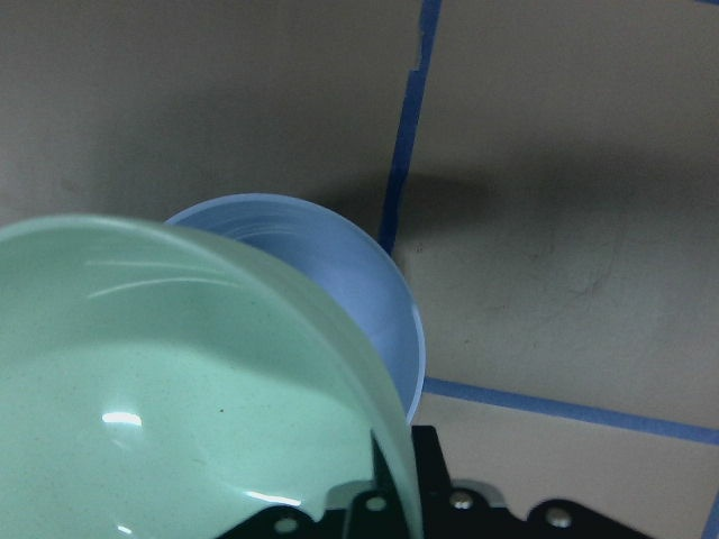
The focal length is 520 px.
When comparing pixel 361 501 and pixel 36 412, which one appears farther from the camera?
pixel 36 412

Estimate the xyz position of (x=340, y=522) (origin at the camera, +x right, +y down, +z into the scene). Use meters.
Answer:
(-0.005, 0.055, 0.114)

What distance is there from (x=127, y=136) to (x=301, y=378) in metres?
0.20

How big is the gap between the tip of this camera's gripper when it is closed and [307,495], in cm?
3.9

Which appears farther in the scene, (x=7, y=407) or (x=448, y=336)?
(x=448, y=336)

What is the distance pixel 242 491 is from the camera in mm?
179

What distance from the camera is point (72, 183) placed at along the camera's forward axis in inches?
11.85

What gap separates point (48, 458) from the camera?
160mm

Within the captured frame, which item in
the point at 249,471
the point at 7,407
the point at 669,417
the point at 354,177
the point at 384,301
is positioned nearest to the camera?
the point at 7,407

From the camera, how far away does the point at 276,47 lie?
0.28 m

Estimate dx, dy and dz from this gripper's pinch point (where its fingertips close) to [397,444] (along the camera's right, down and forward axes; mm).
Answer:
(-3, -12, -23)

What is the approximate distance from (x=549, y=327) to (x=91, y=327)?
0.24m

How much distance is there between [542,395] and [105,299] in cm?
25.3

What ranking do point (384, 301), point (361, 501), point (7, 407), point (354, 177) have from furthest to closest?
point (354, 177) → point (384, 301) → point (7, 407) → point (361, 501)

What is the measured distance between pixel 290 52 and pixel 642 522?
0.36m

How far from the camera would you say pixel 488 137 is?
0.29m

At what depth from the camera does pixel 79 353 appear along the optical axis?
16.2 centimetres

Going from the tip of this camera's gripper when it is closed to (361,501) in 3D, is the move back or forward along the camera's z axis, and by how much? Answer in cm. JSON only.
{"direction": "back", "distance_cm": 4.6}

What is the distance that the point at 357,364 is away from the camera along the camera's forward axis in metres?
0.14

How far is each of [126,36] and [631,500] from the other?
1.334 feet

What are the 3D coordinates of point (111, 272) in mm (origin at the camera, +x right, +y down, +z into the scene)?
(-75, 0, 155)

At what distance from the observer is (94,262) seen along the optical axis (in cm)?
15.1

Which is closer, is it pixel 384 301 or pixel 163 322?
pixel 163 322

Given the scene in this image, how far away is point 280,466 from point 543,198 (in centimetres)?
20.3

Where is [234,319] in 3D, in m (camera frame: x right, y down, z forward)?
(-0.041, 0.015, 0.165)

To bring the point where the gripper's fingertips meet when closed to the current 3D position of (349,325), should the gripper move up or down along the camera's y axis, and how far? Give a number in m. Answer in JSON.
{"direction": "up", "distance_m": 0.041}

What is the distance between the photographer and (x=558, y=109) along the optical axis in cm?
28.2
